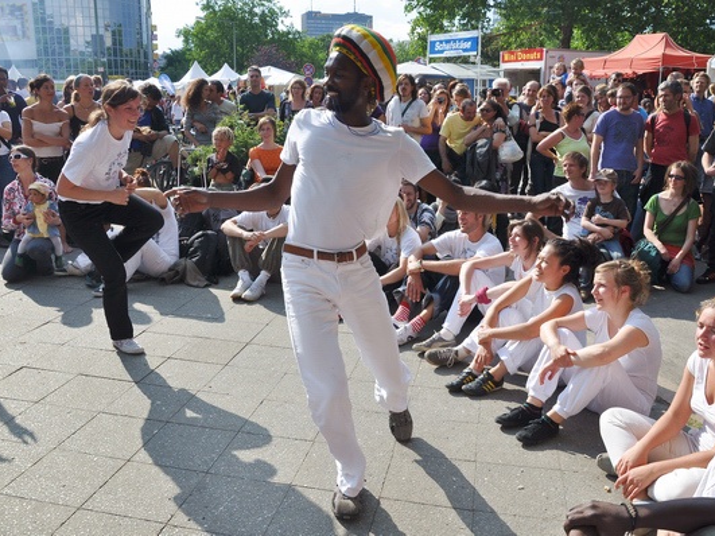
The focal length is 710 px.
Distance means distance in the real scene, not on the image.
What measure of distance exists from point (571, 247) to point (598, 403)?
1.00m

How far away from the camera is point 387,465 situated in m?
3.71

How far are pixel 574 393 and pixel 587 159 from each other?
4546mm

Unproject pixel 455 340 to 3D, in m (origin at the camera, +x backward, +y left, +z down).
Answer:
(-5.75, -0.79, 0.58)

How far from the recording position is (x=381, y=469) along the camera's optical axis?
144 inches

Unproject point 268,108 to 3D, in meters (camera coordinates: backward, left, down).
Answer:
(-11.17, 1.39, -2.50)

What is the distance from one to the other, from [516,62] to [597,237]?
2725 cm

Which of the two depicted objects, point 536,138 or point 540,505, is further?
point 536,138

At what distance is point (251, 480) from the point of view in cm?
356

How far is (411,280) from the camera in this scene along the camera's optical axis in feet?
18.8

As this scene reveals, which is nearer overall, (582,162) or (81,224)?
(81,224)

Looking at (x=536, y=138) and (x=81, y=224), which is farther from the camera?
(x=536, y=138)

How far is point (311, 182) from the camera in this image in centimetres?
314

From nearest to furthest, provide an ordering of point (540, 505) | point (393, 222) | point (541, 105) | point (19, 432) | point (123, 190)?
1. point (540, 505)
2. point (19, 432)
3. point (123, 190)
4. point (393, 222)
5. point (541, 105)

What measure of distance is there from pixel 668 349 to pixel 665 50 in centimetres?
1961

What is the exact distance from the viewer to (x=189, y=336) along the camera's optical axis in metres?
5.70

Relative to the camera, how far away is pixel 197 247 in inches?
288

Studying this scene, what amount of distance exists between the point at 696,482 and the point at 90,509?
2.68 meters

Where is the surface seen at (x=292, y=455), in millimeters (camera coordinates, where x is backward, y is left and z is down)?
(-3801, 344, 1000)

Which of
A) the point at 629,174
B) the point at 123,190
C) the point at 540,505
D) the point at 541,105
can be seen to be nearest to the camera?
the point at 540,505

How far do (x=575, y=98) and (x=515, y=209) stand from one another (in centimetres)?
669

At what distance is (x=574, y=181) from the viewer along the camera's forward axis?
7002 millimetres

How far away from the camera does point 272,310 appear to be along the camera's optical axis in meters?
6.43
